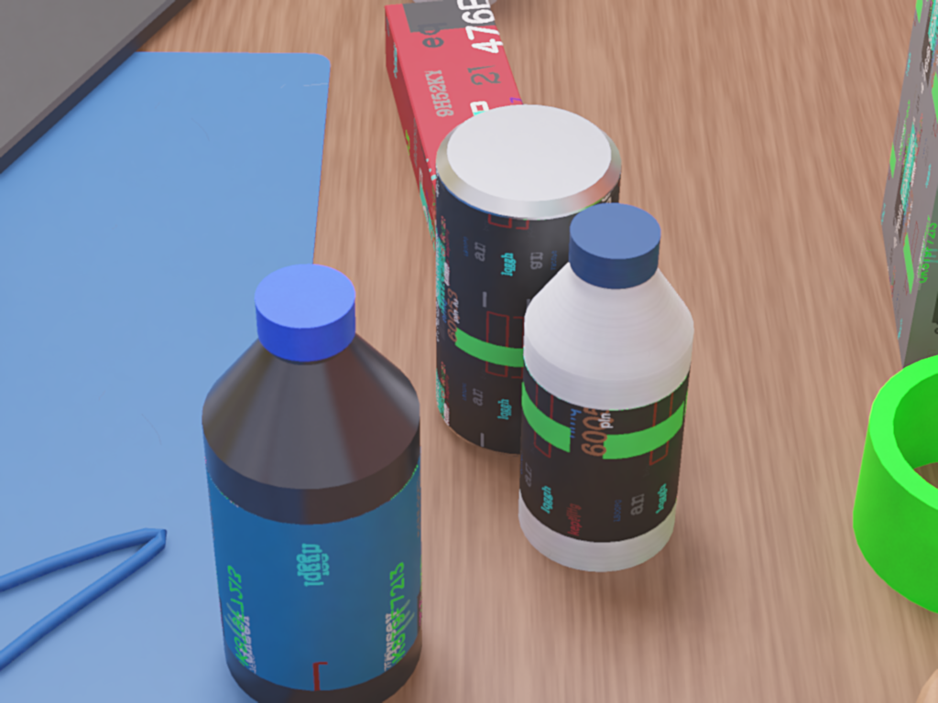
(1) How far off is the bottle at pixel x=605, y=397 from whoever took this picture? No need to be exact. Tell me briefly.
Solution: Roughly 72cm from the viewpoint.
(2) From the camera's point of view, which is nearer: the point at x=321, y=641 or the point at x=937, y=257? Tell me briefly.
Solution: I'd say the point at x=321, y=641.
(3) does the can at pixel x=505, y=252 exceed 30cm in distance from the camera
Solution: yes
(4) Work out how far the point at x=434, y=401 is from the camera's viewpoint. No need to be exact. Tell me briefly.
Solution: 85cm.
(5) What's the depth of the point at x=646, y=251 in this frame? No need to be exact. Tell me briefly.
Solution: It's roughly 70cm from the lens.
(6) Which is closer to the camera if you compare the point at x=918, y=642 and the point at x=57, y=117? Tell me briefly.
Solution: Looks like the point at x=918, y=642.
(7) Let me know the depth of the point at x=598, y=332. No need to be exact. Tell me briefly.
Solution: It's about 72cm away.
